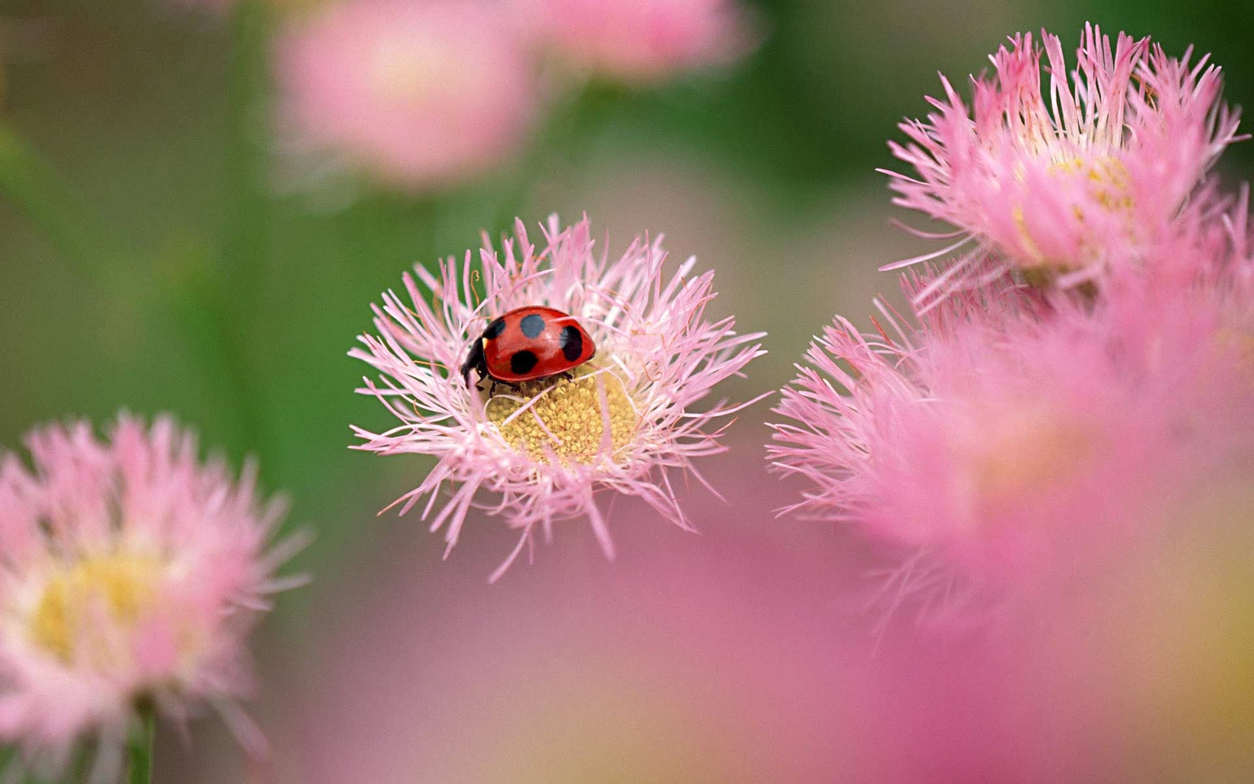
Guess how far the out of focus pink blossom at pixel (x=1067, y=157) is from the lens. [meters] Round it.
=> I'd estimate 0.10 meters.
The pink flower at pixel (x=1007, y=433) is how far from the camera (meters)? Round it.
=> Somewhere near 0.08 meters.
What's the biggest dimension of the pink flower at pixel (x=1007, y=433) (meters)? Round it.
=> Roughly 0.02 meters at its longest.
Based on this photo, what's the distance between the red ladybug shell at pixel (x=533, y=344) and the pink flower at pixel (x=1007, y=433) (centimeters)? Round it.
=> approx 3 centimeters
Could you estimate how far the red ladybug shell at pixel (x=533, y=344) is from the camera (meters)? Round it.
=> I'd say 0.10 meters.
